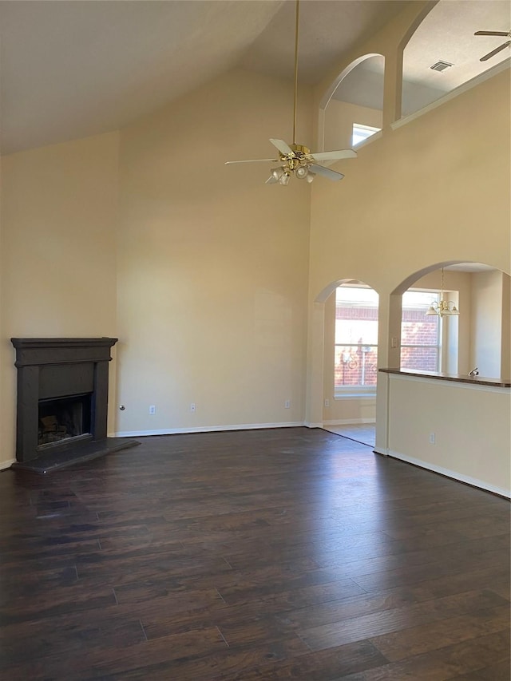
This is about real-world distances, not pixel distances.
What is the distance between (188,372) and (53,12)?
431cm

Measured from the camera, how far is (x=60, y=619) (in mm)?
2174

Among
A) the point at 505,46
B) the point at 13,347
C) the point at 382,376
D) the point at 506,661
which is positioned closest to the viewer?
the point at 506,661

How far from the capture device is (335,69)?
256 inches

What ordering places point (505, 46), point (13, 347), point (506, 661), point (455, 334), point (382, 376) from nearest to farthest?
1. point (506, 661)
2. point (505, 46)
3. point (13, 347)
4. point (382, 376)
5. point (455, 334)

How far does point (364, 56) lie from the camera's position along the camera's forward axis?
5.92m

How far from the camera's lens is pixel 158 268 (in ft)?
20.0

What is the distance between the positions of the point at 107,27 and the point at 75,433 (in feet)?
14.0

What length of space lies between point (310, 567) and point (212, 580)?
1.97ft

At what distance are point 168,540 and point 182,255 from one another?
4.08 meters

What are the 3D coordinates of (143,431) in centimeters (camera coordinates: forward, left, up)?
(608, 151, -122)

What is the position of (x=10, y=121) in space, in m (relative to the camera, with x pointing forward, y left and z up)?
(3.89, 2.11, 1.88)

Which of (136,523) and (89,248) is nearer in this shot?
(136,523)

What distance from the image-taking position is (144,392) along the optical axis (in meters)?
6.07

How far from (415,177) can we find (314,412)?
3669mm

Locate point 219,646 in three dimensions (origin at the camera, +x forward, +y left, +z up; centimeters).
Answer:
(200, 16, -136)

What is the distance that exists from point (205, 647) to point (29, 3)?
3465mm

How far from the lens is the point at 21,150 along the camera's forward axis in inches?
185

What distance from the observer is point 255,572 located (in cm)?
265

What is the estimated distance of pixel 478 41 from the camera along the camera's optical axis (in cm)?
574

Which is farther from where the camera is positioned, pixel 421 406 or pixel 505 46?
pixel 421 406

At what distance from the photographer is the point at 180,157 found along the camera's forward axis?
6.19 m

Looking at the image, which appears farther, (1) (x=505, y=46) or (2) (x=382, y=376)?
(2) (x=382, y=376)
